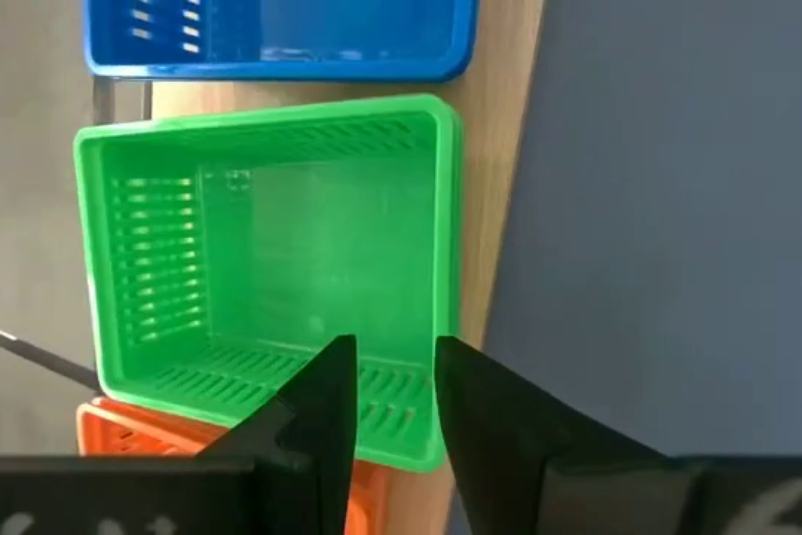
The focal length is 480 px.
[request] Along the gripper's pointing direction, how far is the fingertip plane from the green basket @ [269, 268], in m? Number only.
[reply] 0.176
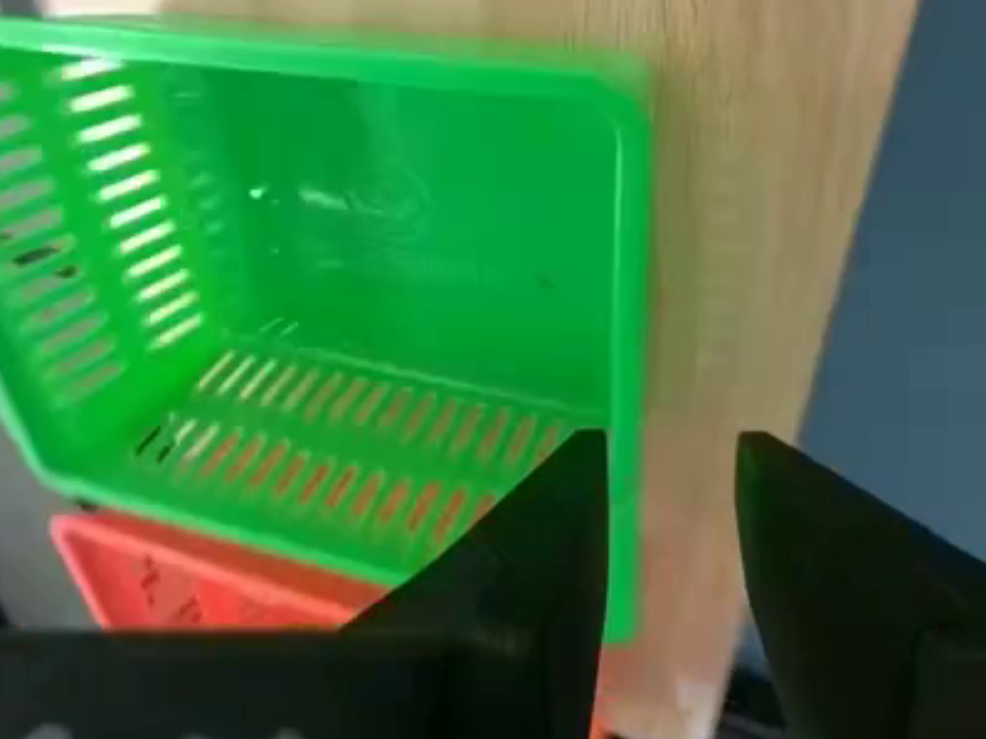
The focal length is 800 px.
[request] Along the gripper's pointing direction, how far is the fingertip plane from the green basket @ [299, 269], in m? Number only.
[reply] 0.142
